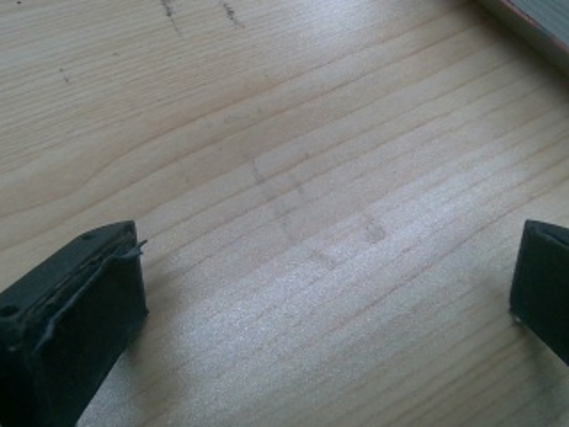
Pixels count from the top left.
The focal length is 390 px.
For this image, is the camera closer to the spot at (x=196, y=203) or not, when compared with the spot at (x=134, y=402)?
no
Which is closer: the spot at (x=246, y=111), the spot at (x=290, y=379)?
The spot at (x=290, y=379) is the nearer one.
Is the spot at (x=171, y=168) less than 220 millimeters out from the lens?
yes
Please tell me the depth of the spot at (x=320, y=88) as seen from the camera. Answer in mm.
The camera is 129 millimeters from the spot at (x=320, y=88).
